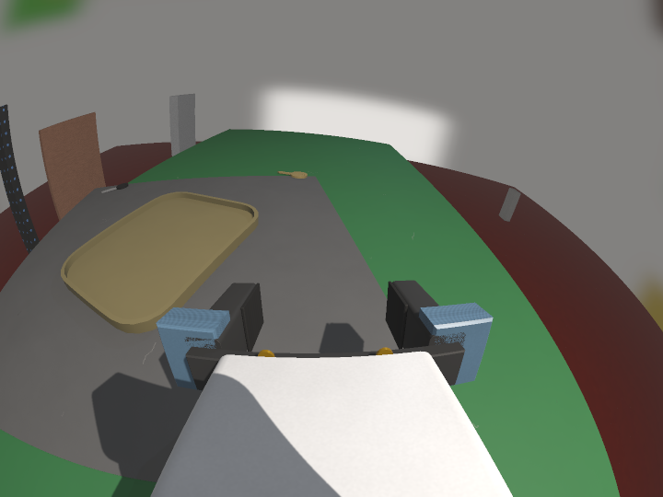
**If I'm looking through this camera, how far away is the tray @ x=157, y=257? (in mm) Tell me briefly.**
I'd estimate 203 mm.

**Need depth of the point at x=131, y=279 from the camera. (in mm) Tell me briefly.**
174 mm, roughly.

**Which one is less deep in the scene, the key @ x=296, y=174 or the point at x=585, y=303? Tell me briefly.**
The key @ x=296, y=174 is in front.

